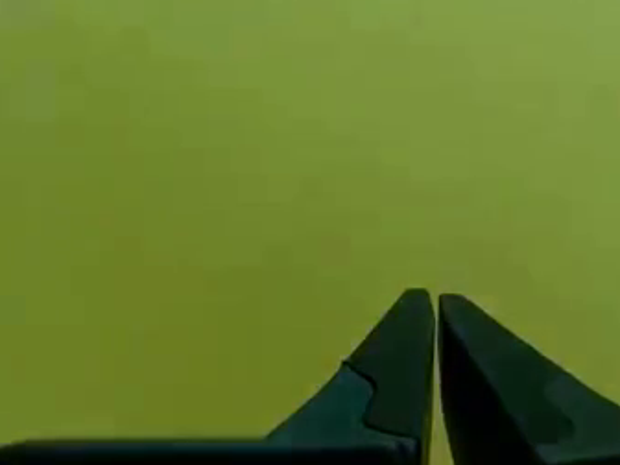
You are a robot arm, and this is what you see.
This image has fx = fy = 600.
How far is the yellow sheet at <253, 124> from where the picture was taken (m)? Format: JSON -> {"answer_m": 0.168}
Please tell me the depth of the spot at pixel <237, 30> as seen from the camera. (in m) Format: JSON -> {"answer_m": 0.170}
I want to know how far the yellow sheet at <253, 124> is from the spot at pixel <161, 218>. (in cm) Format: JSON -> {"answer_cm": 3.6}
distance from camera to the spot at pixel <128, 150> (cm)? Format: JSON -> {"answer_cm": 16.7}
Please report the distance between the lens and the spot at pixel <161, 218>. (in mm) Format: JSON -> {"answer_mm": 166}
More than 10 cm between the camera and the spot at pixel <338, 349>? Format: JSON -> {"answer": true}
